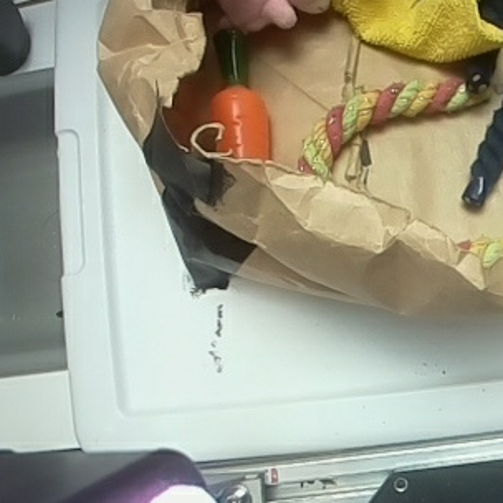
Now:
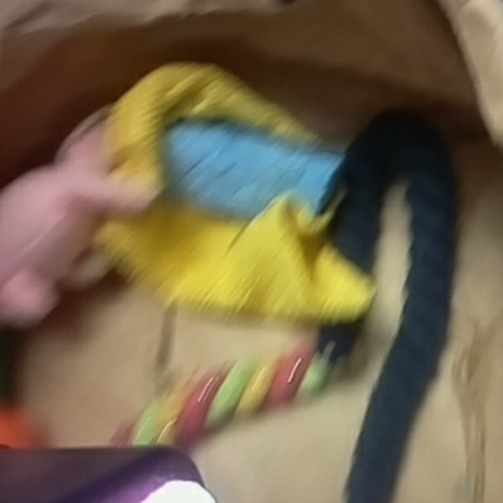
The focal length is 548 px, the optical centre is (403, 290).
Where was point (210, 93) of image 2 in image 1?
out of view
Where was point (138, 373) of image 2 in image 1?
[336, 83]
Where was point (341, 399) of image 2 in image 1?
[471, 118]
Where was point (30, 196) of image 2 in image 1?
out of view
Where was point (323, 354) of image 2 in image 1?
[469, 83]
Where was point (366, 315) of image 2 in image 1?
[496, 67]
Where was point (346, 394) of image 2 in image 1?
[475, 116]
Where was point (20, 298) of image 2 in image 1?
[278, 10]
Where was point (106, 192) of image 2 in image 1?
out of view
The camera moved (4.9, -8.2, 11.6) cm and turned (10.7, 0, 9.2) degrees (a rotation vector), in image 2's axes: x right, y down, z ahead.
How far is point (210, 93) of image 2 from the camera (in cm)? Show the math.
Same point in image 1: out of view, so can't triangulate
Depth by eye ≈ 18.7 cm
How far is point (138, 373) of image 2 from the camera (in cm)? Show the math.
Same point in image 1: (336, 83)
Lens distortion: too large to triangulate
Depth by eye ≈ 20.4 cm
